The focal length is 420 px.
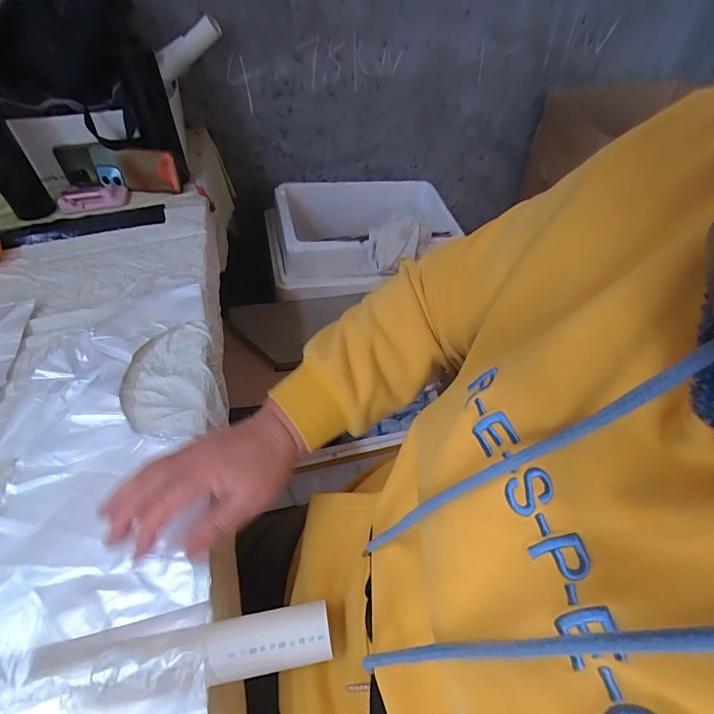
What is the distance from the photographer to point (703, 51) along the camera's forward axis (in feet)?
3.348

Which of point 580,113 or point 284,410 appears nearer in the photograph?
point 284,410

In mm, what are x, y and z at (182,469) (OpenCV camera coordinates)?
(-135, 87, 327)

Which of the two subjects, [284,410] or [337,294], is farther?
[337,294]

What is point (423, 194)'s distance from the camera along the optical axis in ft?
3.639

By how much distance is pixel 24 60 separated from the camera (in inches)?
28.98

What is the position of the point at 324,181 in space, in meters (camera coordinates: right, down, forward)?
(-0.082, -0.445, 1.068)

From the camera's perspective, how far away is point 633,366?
180mm

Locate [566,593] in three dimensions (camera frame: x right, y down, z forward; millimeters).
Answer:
(88, 99, 177)

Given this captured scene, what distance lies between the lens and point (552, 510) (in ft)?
0.636

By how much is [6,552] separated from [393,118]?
44.09 inches

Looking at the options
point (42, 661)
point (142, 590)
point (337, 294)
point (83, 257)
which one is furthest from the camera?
point (337, 294)

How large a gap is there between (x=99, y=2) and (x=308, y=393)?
0.726m

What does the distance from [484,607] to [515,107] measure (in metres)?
1.210

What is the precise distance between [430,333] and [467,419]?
154mm

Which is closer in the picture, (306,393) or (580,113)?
(306,393)

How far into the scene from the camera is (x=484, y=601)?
0.199m

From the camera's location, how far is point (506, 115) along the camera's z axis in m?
1.089

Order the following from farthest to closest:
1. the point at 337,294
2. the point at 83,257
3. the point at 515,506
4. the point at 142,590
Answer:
1. the point at 337,294
2. the point at 83,257
3. the point at 142,590
4. the point at 515,506

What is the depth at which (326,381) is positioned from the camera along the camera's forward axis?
1.196 feet

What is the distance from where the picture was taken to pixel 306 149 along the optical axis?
1.099m

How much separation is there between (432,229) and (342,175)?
14.00 inches

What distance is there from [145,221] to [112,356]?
0.300 m
